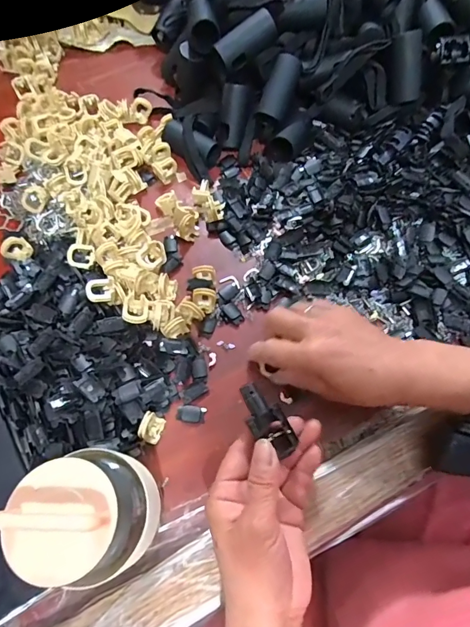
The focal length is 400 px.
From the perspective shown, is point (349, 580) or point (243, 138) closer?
point (349, 580)

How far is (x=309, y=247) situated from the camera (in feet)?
1.28

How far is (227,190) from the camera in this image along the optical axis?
0.43 meters

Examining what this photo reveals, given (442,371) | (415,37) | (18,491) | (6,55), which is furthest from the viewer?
(6,55)

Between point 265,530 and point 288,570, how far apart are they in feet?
0.10

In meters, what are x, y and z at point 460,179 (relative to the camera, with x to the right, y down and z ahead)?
(0.217, -0.129, 0.385)

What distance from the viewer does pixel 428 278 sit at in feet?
1.22

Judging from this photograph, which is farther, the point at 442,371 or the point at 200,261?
the point at 200,261

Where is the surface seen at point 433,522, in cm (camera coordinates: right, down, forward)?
(19.3, 20.3, 39.2)

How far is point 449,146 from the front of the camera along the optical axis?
0.39 meters

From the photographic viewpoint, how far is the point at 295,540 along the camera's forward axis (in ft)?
0.88

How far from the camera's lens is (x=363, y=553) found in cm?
39.8

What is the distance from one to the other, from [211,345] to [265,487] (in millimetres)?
147

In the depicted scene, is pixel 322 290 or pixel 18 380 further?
pixel 322 290

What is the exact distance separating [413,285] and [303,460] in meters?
0.19

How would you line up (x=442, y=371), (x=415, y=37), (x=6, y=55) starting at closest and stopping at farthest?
1. (x=442, y=371)
2. (x=415, y=37)
3. (x=6, y=55)

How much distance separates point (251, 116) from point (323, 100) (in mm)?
79

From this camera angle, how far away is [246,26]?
0.38 metres

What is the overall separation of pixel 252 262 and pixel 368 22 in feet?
0.92

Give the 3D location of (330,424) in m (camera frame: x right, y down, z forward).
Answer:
(0.082, 0.095, 0.344)

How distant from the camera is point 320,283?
381 millimetres

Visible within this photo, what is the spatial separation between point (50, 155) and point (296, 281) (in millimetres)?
289

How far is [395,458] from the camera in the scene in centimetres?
31.1
